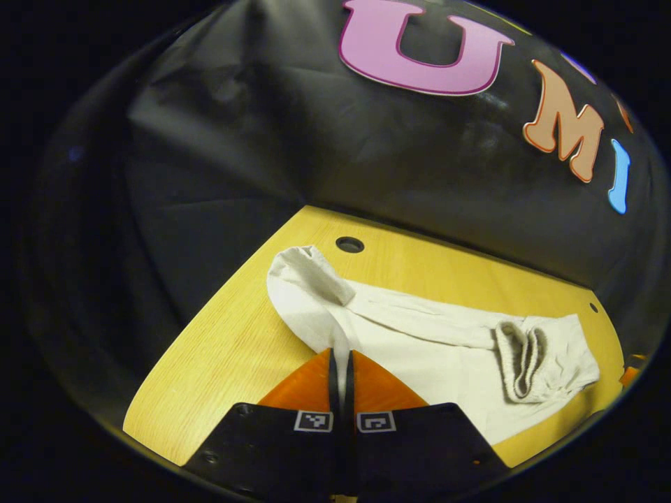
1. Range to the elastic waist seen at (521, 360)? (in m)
roughly 0.180 m
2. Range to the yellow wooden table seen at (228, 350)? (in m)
roughly 0.193 m
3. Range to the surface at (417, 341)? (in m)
roughly 0.232 m
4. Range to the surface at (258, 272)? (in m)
roughly 0.311 m
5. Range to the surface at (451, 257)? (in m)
roughly 0.431 m
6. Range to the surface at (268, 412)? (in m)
roughly 0.062 m
